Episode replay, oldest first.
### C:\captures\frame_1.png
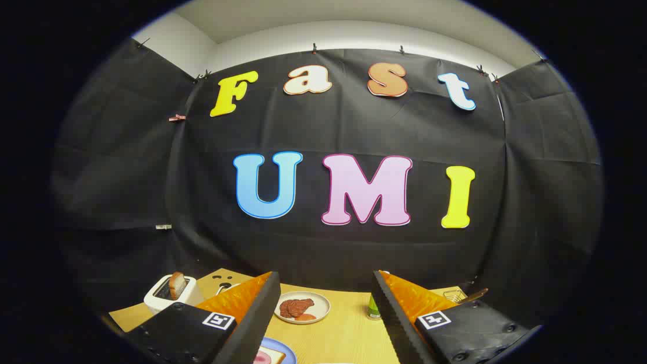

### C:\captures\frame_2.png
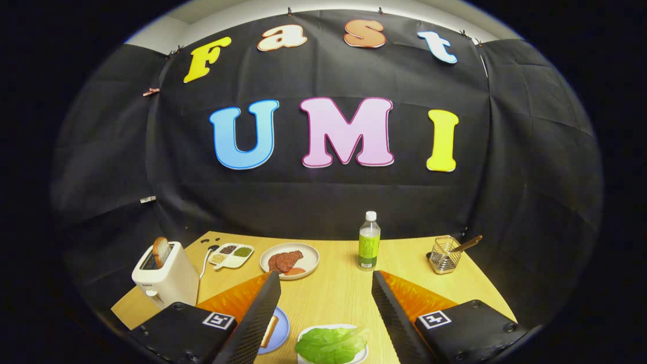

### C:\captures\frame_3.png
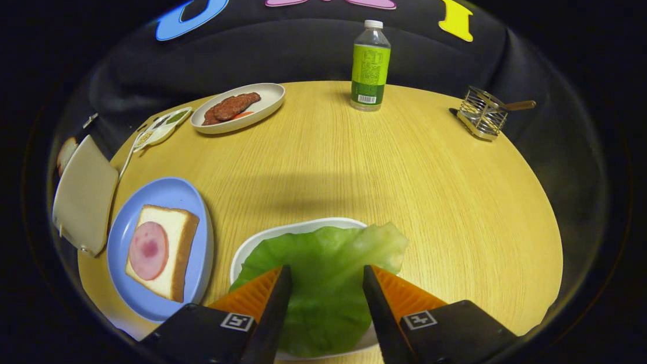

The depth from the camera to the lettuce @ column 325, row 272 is 14.0 centimetres.
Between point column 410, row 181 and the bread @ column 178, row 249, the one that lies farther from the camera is point column 410, row 181.
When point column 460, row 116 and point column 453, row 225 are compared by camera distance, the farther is point column 460, row 116.
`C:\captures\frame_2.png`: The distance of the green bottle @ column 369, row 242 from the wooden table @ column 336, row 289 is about 17.8 centimetres.
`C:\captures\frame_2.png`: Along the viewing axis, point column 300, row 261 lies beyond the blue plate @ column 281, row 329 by 30.5 centimetres.
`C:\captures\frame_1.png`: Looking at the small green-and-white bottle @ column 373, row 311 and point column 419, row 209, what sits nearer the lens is the small green-and-white bottle @ column 373, row 311.
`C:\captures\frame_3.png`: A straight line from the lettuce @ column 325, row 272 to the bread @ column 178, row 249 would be 14.3 centimetres long.
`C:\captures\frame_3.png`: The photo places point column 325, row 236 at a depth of 15.9 centimetres.
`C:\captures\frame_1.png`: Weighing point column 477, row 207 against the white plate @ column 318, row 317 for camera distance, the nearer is the white plate @ column 318, row 317.
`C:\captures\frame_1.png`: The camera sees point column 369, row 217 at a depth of 72.8 centimetres.
